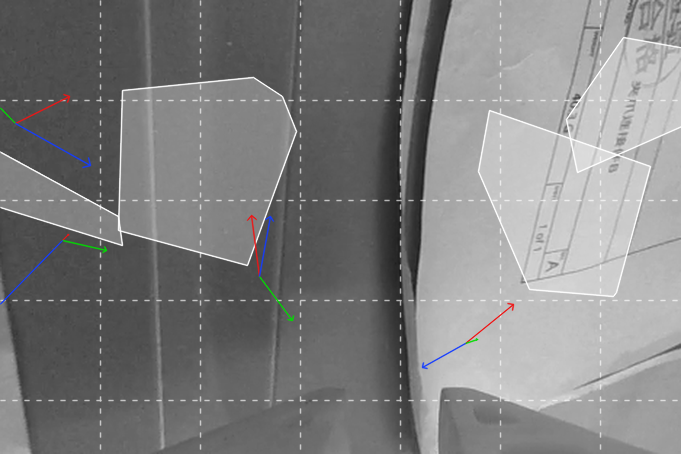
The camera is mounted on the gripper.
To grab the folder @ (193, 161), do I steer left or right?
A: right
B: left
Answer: B
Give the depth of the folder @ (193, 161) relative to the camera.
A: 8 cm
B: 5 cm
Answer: A
